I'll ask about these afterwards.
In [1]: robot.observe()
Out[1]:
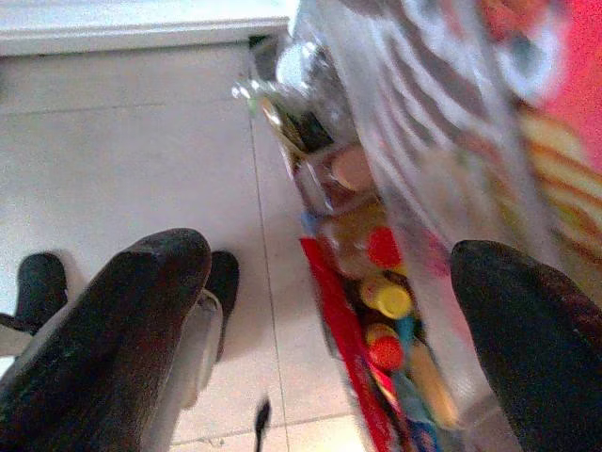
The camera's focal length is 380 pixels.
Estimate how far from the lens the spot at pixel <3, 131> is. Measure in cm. Approx. 63.6 cm.
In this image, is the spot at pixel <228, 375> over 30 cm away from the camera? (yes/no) Yes.
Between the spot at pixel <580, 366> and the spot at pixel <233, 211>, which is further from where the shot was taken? The spot at pixel <233, 211>.
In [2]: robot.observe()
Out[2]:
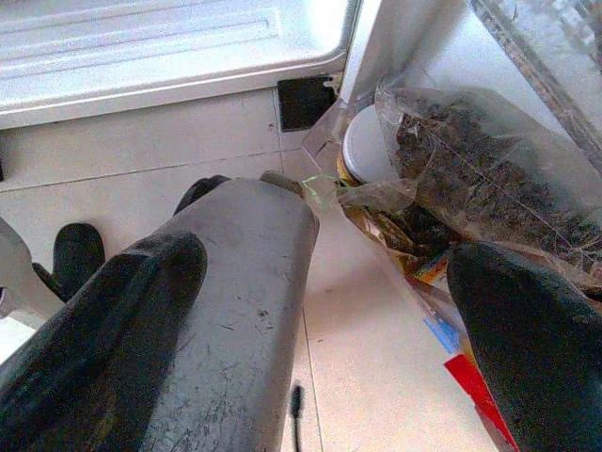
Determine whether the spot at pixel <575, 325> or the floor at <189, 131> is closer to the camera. The spot at pixel <575, 325>.
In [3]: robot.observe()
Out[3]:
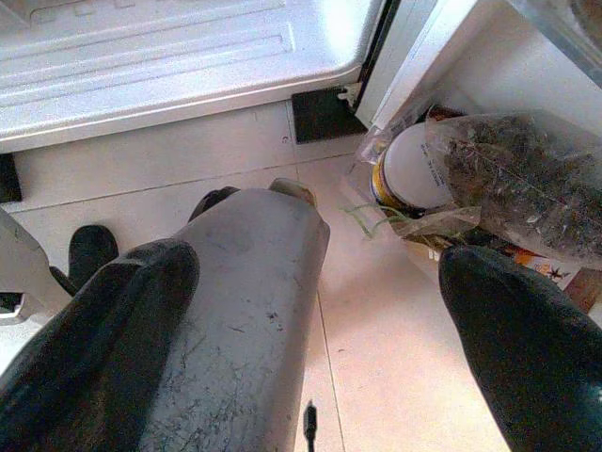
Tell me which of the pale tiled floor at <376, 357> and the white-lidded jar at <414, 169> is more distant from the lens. The pale tiled floor.
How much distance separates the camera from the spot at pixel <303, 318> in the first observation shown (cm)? Approx. 69.3 cm.
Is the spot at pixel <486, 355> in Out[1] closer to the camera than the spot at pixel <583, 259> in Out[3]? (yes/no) Yes.
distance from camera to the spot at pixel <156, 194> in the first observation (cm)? Approx. 65.9 cm.
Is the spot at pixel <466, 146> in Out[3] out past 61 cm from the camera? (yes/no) No.
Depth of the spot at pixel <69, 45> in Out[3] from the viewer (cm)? Approx. 44.0 cm.
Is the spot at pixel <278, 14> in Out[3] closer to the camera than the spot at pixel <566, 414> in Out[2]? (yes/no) No.
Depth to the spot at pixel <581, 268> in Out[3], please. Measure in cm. Approx. 23.5 cm.
